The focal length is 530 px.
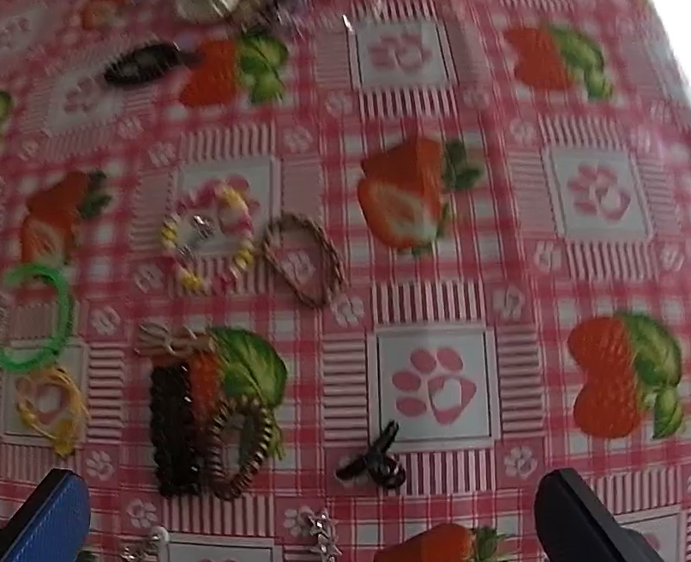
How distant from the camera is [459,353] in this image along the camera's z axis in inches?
11.84

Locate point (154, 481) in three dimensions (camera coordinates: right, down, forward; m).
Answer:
(-0.114, 0.119, 0.286)

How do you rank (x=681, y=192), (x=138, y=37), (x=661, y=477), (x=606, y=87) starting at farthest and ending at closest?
(x=138, y=37) → (x=606, y=87) → (x=681, y=192) → (x=661, y=477)

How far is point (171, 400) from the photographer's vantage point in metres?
0.30

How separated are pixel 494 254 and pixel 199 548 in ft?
0.83

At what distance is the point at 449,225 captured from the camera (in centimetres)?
32.6

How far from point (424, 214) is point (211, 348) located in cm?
15.5

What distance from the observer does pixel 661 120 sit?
0.35m

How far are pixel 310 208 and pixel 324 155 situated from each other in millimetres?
41

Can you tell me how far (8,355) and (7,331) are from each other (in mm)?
18

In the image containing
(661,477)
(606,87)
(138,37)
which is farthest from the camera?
(138,37)

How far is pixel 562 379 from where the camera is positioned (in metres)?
0.29

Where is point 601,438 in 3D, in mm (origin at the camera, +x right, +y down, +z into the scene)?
(154, 90, 279)

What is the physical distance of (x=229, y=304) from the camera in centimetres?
31.9

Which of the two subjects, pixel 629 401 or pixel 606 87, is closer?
pixel 629 401

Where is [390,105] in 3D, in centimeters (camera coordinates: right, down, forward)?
(3.3, -12.4, 35.8)

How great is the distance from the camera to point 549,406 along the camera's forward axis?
287 mm

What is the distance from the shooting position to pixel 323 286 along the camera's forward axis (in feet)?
1.05

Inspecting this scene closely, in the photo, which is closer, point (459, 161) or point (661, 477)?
point (661, 477)

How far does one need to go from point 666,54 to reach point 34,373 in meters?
0.56

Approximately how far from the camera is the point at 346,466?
0.28 metres

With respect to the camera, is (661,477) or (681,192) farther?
(681,192)

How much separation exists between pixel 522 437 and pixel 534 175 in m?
0.17
